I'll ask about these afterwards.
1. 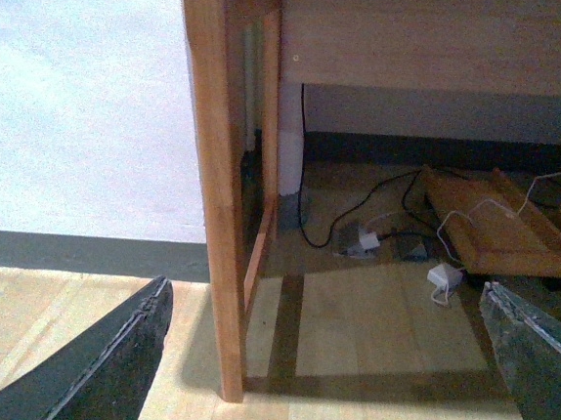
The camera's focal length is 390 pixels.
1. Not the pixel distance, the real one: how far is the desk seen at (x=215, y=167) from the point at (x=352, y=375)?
Somewhere around 45.8 cm.
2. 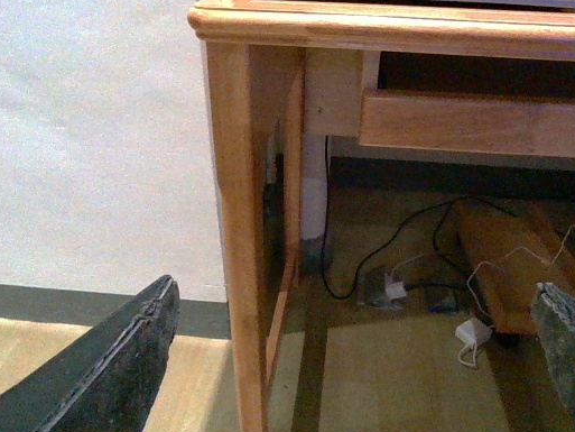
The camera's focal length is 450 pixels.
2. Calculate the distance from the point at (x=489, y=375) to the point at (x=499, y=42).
That's roughly 78.3 cm.
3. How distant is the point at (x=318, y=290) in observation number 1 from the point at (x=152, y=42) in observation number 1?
roughly 56.5 cm
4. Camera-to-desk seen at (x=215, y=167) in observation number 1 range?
The depth is 41.0 cm.
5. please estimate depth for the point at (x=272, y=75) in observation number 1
The depth is 77.4 cm.
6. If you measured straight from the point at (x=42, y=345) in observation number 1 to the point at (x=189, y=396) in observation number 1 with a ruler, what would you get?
About 30.8 cm, straight-line.
